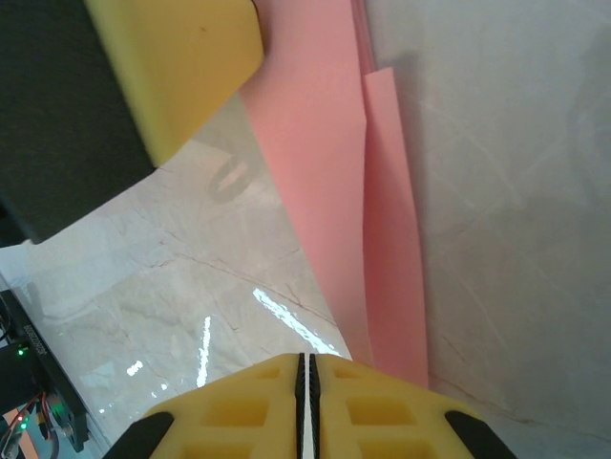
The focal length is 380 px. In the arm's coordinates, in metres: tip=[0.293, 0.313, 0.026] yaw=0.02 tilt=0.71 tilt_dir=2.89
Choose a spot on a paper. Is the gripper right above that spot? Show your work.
Paper: at (325, 172)
Where the gripper would land: (341, 345)
Offset right in the picture ≈ -0.005 m
Offset up in the picture ≈ 0.047 m
Picture right, in the arm's axes = (cos(yaw), sin(yaw)) = (cos(0.02), sin(0.02)) = (1.000, 0.020)
Picture up, in the arm's axes = (-sin(yaw), cos(yaw)) = (-0.020, 1.000)
Move = offset right × picture right + offset up × picture up = -0.005 × (1.000, 0.020) + 0.047 × (-0.020, 1.000) = (-0.006, 0.047) m
New position = tip + move = (0.293, 0.313) + (-0.006, 0.047) = (0.287, 0.360) m
Distance to move = √((-0.006)² + 0.047²) = 0.047 m
Lined up (within 0.02 m)? 0.047 ≥ 0.02, so no
